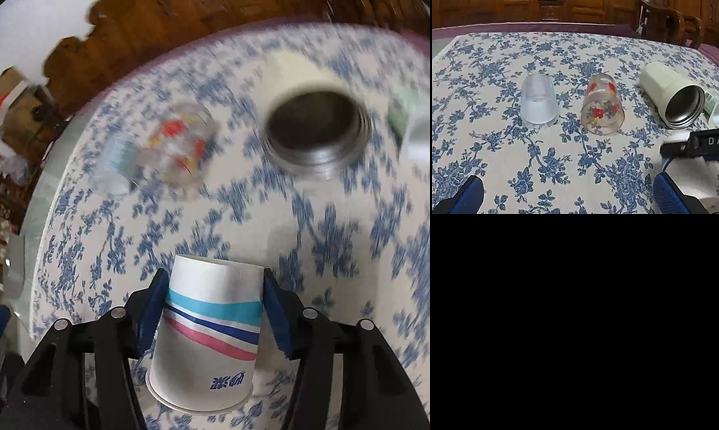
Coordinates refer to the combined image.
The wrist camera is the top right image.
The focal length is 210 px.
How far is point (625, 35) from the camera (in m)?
1.12
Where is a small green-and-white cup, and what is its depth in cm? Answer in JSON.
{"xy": [718, 106], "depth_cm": 35.6}
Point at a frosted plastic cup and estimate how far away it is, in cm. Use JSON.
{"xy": [538, 103], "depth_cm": 30.9}
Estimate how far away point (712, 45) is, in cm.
134.0
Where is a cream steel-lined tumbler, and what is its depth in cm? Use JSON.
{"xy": [672, 94], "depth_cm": 30.5}
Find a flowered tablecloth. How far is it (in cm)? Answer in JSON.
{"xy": [535, 175], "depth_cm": 25.6}
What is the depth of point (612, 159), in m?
0.29
